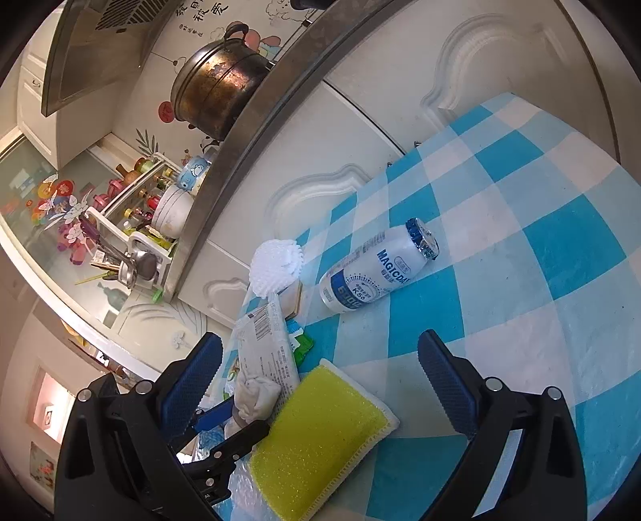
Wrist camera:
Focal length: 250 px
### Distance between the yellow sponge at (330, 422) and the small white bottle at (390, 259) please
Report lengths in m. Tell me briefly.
About 0.115 metres.

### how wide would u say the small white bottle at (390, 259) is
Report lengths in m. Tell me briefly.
0.040 metres or so.

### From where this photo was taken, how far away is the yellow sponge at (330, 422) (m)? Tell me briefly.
Close to 0.135 metres.

